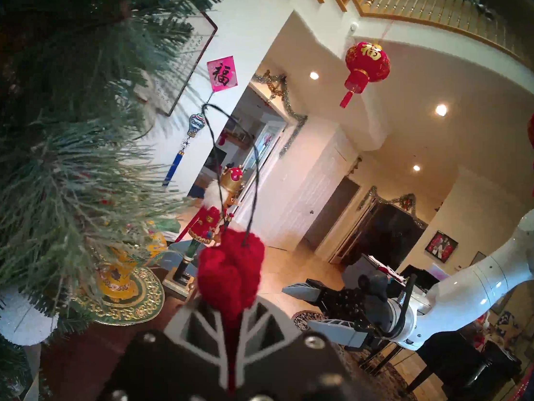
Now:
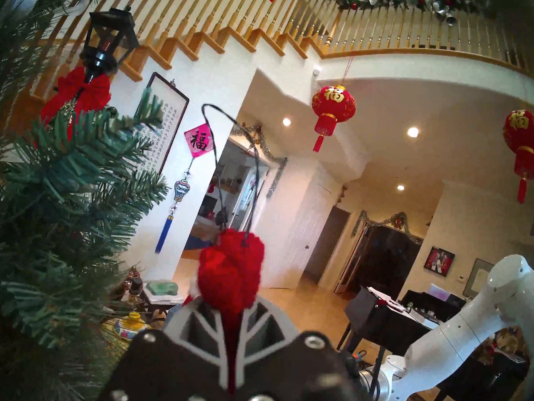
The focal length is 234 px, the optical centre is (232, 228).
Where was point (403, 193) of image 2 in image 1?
[417, 174]
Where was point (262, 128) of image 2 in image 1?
[287, 80]
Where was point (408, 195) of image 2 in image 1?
[421, 177]
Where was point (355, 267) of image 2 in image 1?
[354, 242]
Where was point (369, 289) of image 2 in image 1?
[369, 257]
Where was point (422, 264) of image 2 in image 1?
[424, 246]
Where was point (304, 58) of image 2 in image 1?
[343, 11]
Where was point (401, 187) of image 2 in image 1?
[416, 167]
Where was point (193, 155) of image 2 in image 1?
[214, 89]
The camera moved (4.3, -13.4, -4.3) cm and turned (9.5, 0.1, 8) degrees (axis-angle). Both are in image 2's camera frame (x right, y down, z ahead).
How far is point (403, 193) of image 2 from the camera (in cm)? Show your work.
Match in image 1: (417, 174)
Lens distortion: too large to triangulate
Estimated depth ~ 431.9 cm
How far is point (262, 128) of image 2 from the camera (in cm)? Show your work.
Match in image 1: (287, 80)
Lens distortion: too large to triangulate
Estimated depth ~ 357.0 cm
